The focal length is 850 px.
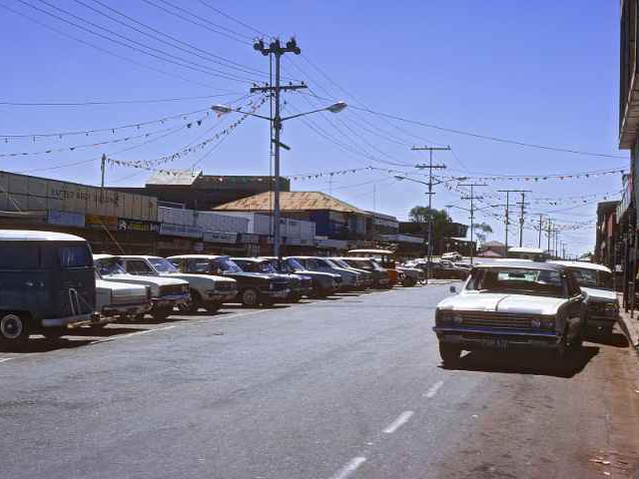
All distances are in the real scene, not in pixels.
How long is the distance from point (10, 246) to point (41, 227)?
54.1ft

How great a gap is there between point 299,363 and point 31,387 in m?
4.04

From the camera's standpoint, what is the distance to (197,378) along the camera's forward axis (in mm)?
11393

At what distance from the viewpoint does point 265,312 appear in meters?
24.9

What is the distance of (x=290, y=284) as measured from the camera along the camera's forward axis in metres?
28.9

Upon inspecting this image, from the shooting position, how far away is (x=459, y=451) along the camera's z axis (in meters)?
7.19

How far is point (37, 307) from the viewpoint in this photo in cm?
1566

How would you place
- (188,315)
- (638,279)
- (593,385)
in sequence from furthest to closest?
(188,315), (638,279), (593,385)

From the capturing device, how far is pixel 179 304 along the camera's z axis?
2229 cm

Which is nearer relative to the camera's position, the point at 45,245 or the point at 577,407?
the point at 577,407

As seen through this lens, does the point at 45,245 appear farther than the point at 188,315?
No

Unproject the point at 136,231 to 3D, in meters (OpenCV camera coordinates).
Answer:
(-8.05, -0.37, 37.24)

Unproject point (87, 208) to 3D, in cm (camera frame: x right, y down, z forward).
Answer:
(-983, -133, 3590)

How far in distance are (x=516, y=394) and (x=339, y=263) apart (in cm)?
3063

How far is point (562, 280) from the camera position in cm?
1375

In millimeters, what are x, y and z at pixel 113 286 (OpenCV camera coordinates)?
(-4439, 1021, 18245)

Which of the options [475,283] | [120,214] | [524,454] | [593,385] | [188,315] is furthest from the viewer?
[120,214]

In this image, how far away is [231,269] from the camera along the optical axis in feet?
89.6

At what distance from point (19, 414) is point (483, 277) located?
8.15 meters

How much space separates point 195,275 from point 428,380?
46.5ft

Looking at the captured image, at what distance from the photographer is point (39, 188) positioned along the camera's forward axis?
107 ft

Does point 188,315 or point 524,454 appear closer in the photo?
point 524,454

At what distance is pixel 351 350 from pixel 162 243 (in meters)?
28.3
